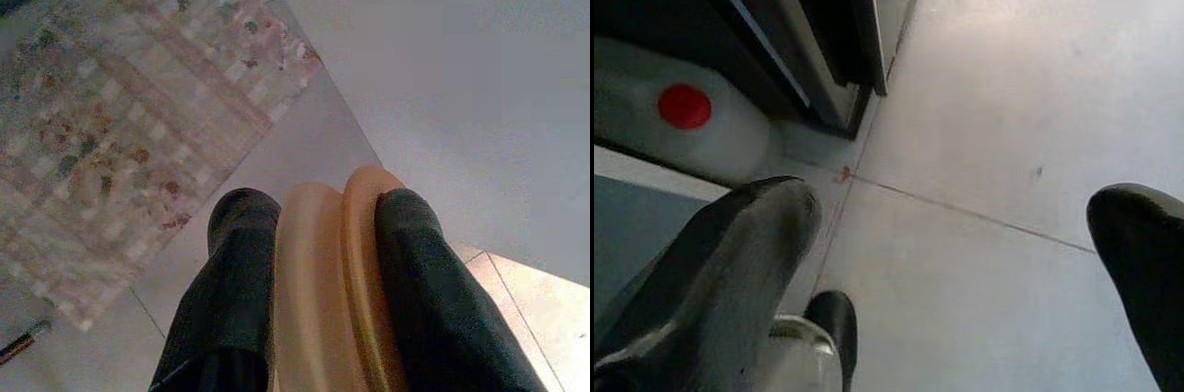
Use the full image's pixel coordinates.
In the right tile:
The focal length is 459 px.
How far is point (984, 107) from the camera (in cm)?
67.9
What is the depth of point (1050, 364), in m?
0.616
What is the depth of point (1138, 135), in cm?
67.6
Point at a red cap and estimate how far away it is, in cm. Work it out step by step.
Position in the image: (687, 109)
Opposite edges: (684, 84), (684, 129)
Apparent span = 129 − 84 = 45 px
True span ≈ 4.4 cm
Distance from the camera = focal length × true span ÷ apparent span = 459 × 4.4 ÷ 45 = 44.9 cm
